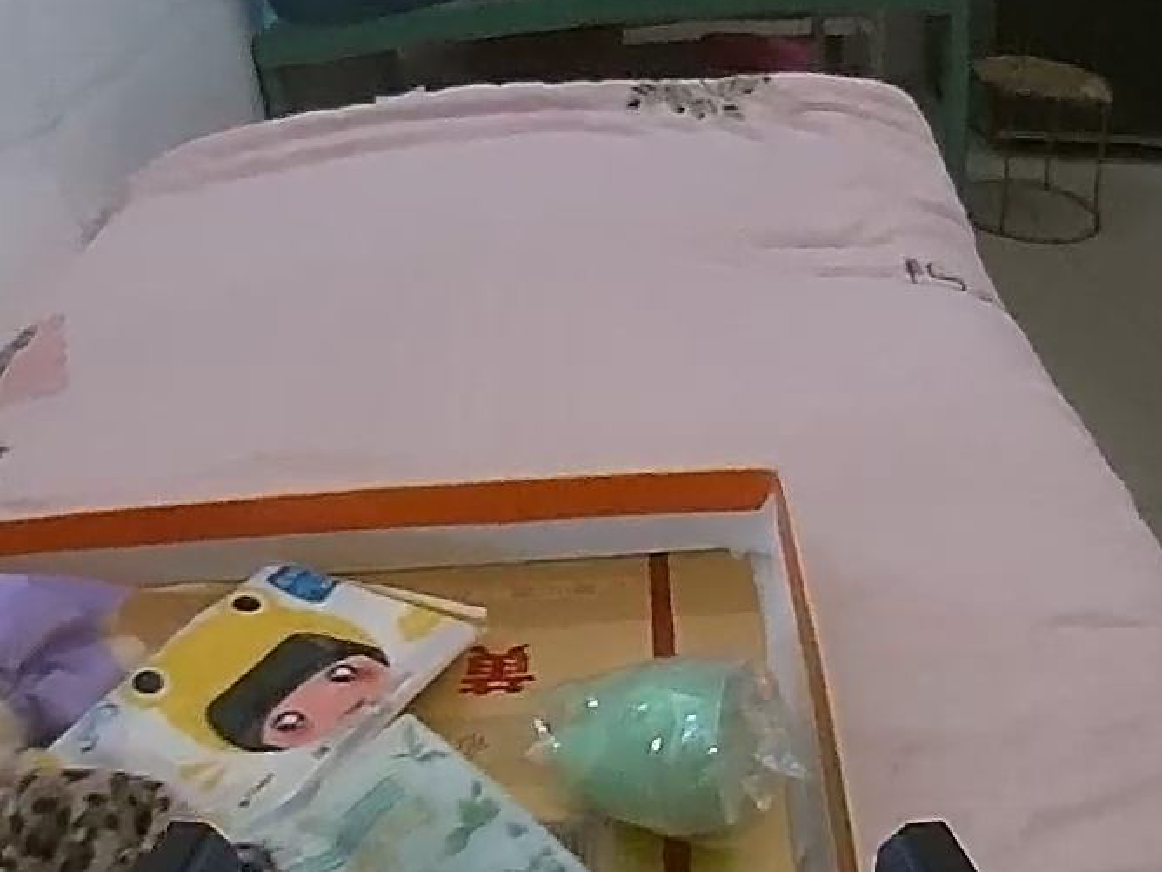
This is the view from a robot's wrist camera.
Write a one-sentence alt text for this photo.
An open orange-edged box holding a cartoon-faced packet, a wrapped green item and other small things sits on a pink bedspread.

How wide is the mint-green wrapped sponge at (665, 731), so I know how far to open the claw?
Roughly 2.1 inches

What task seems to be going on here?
Sorting or picking items in a box

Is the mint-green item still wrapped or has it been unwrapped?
It is still wrapped in clear plastic.

